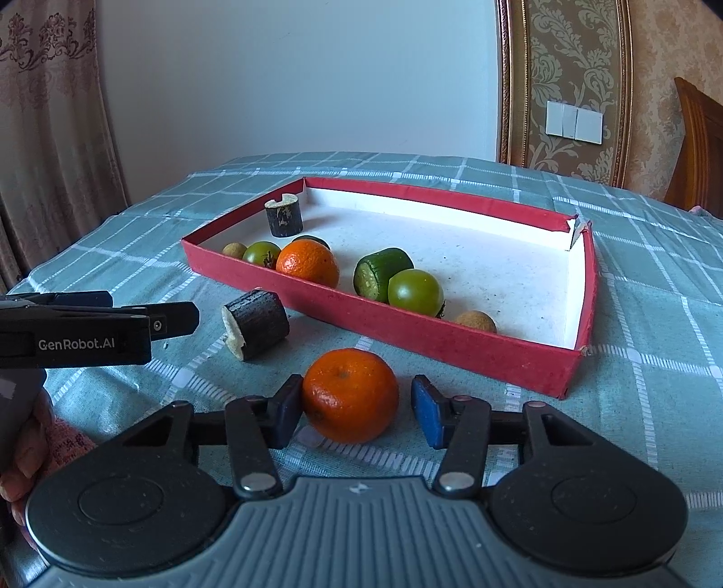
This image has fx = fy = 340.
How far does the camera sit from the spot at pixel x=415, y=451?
Close to 14.2 centimeters.
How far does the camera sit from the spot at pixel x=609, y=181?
Close to 70.2 centimeters.
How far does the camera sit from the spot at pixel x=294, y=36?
Close to 68.8 centimeters.
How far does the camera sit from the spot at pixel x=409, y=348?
Close to 19.0 centimeters.
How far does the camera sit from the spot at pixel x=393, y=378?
Close to 14.0 centimeters.
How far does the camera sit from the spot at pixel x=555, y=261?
Close to 26.2 centimeters.
